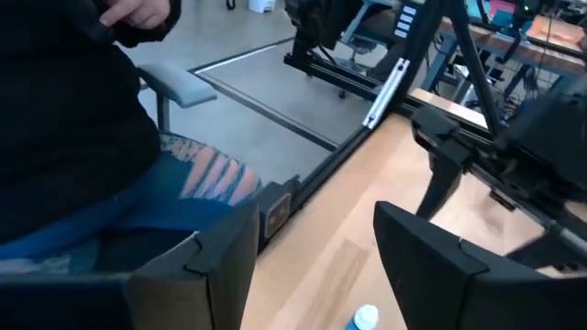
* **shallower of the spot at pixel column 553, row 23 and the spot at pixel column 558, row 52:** spot at pixel column 558, row 52
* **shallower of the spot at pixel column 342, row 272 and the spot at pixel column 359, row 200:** spot at pixel column 342, row 272
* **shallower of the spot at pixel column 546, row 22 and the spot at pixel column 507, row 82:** spot at pixel column 546, row 22
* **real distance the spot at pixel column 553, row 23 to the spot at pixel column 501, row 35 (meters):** 0.79
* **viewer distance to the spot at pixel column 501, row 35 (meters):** 1.47
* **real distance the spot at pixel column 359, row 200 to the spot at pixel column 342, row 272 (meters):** 0.12
